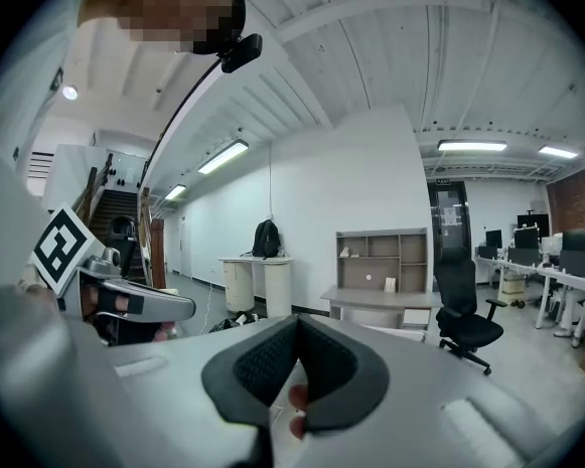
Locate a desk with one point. <375, 297>
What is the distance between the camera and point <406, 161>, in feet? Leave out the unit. 4.2
